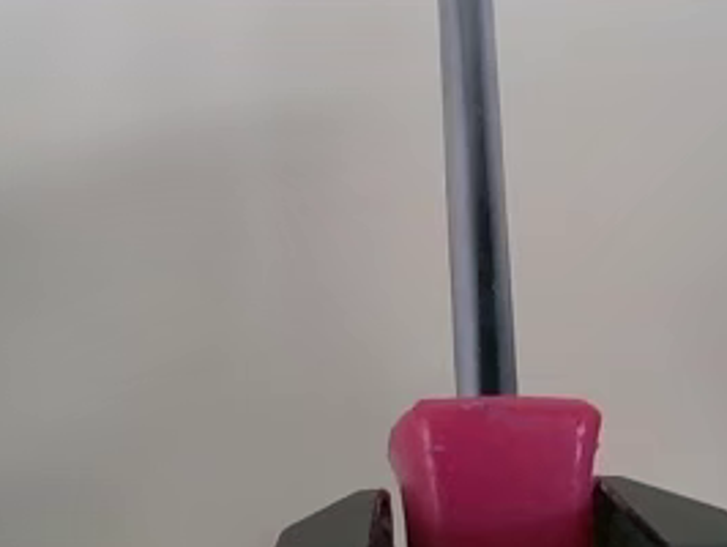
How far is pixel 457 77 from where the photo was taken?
10.9cm

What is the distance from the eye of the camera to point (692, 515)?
80 mm

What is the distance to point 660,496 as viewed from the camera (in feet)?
0.282

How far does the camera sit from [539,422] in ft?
0.298

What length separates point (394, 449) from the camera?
0.308 ft

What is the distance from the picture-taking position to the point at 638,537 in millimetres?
78

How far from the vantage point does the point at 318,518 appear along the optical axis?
0.291ft

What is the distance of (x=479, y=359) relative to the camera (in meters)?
0.106

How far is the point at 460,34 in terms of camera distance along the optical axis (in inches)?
4.31
